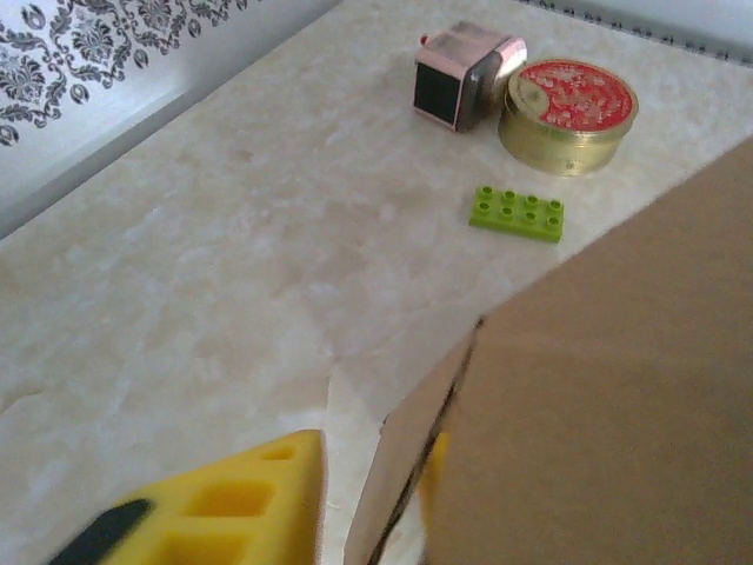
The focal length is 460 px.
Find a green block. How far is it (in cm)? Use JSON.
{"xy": [500, 211], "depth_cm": 32.0}
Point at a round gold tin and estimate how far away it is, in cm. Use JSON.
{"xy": [568, 111], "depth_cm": 34.3}
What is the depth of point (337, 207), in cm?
34.1
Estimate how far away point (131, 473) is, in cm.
23.6
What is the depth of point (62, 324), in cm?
28.6
